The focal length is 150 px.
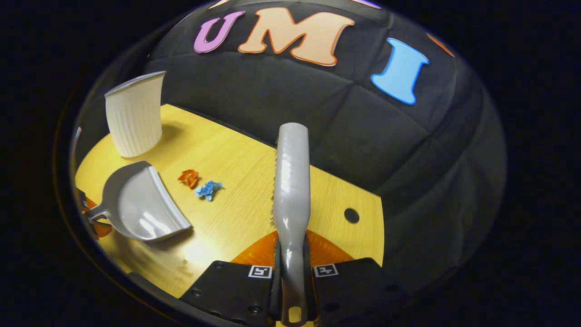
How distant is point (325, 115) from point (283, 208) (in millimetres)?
430

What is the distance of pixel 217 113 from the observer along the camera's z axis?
555 millimetres

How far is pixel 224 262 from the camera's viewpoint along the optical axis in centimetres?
6.3

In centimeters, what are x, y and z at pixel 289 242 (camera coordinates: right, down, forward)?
(-0.1, 6.2, 9.3)

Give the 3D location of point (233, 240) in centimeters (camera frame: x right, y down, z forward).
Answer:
(-11.9, 17.0, 24.5)

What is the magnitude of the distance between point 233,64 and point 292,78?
0.248 meters

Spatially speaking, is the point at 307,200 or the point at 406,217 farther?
the point at 406,217

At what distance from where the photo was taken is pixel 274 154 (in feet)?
1.616

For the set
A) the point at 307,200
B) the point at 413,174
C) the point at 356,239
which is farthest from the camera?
the point at 413,174

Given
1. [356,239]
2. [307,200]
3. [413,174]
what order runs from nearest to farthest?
[307,200]
[356,239]
[413,174]

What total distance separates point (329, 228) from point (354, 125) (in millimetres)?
372

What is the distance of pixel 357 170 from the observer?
0.541 metres

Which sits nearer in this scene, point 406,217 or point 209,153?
point 209,153

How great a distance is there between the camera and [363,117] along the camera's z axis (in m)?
0.412

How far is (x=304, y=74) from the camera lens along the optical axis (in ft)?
1.224

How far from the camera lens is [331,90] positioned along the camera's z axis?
1.275ft

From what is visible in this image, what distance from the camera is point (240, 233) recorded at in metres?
0.264

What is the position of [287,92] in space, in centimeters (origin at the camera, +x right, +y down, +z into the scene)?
(-1.3, -28.3, 42.7)

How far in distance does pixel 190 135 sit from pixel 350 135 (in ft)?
1.905

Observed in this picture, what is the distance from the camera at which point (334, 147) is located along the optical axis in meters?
0.513

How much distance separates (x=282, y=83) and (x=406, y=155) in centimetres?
53.8

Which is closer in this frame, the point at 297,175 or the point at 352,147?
the point at 297,175

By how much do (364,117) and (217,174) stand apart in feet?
1.610
